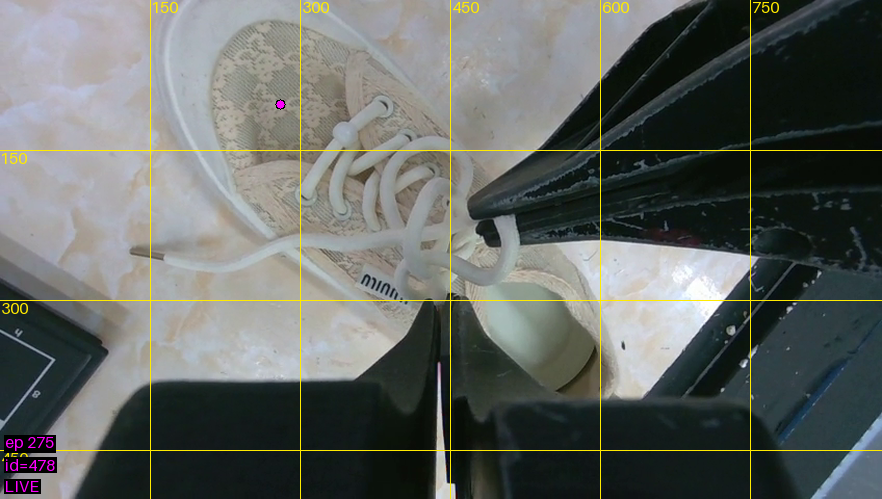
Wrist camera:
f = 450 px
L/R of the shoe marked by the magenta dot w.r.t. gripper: Left
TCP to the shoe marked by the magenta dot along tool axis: 8 centimeters
